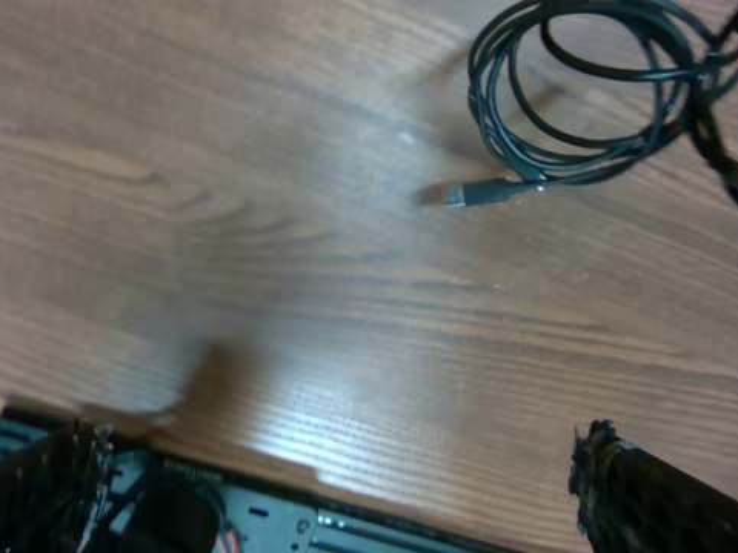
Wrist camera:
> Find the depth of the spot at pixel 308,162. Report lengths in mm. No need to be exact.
355 mm
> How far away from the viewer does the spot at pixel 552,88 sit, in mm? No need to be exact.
363 mm
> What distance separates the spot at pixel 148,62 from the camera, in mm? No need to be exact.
333 mm
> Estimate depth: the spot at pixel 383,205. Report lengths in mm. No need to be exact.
366 mm
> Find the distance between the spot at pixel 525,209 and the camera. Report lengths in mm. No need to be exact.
376 mm
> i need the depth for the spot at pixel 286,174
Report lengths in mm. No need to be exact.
355 mm
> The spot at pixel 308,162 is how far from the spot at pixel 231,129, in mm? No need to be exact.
58 mm
